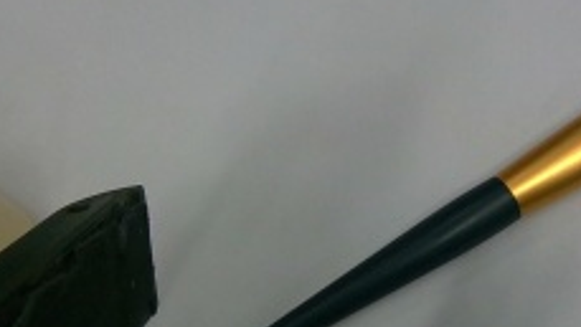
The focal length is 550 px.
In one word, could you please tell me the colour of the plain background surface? Grey
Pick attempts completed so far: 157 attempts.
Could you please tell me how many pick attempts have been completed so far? So far, 157 pick attempts have been completed.
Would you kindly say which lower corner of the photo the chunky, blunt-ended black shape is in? It is in the lower left corner.
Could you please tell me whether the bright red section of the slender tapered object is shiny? That section is shiny, but it is gold rather than bright red.
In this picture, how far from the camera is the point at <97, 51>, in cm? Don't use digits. Twenty-five centimetres.
